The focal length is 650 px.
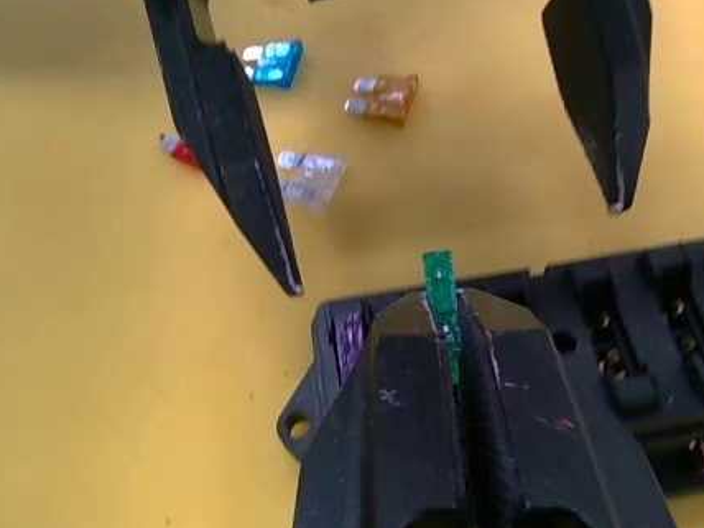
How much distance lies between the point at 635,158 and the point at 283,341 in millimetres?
88

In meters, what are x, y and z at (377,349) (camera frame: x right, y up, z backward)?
(0.003, -0.010, -0.075)

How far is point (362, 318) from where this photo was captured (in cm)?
13.6

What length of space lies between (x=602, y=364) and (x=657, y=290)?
0.019 m

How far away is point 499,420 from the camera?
65 mm

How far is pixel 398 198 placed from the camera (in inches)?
6.73

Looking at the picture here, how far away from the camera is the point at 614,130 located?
0.426 ft

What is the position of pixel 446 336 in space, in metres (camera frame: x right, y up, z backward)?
(0.013, -0.010, -0.085)

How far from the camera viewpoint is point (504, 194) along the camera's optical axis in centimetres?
16.7

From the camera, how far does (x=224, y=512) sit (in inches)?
5.23

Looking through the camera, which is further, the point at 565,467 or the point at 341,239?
the point at 341,239

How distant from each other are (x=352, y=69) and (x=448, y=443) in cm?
15.8

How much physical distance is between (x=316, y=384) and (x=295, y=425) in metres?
0.011

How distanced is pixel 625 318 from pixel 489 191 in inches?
2.24

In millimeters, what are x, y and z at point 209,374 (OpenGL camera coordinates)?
(-32, -25, -150)

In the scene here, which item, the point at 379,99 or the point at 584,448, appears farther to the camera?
the point at 379,99

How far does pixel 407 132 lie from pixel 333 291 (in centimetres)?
5.5

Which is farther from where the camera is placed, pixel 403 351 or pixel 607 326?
pixel 607 326

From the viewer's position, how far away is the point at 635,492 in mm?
61

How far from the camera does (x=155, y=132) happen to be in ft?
0.635

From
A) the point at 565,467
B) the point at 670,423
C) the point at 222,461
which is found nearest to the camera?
the point at 565,467

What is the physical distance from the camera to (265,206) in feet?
0.420

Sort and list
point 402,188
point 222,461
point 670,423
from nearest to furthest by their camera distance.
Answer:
1. point 670,423
2. point 222,461
3. point 402,188
